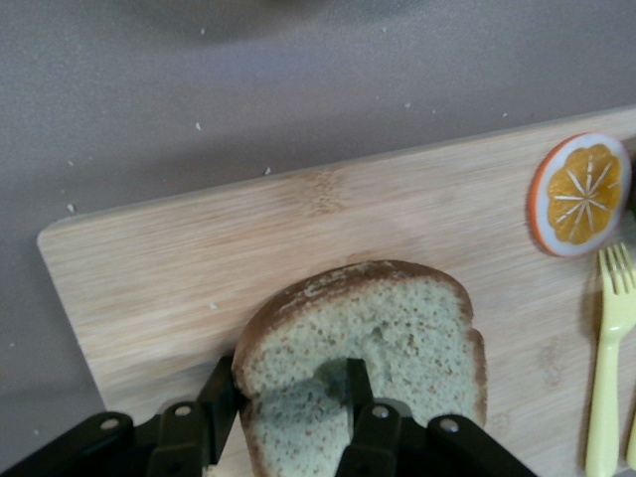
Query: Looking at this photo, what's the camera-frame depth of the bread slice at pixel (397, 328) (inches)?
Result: 5.9
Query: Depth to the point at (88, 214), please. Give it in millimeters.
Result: 139
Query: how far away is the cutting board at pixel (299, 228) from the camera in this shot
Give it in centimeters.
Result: 15.0
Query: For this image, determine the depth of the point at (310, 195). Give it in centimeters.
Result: 14.8
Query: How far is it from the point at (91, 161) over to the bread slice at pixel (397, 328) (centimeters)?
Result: 13.0
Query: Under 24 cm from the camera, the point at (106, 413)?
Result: Yes
